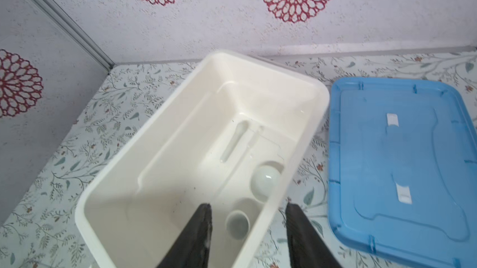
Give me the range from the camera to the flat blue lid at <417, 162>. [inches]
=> 13.4 in
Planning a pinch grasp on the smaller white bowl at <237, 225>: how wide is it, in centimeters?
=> 4.3 cm
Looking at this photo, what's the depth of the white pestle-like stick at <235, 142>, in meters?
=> 0.447 m
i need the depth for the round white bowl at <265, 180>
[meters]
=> 0.372 m
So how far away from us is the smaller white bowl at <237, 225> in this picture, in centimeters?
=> 32.3 cm
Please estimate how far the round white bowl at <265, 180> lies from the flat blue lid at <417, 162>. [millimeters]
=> 280 mm
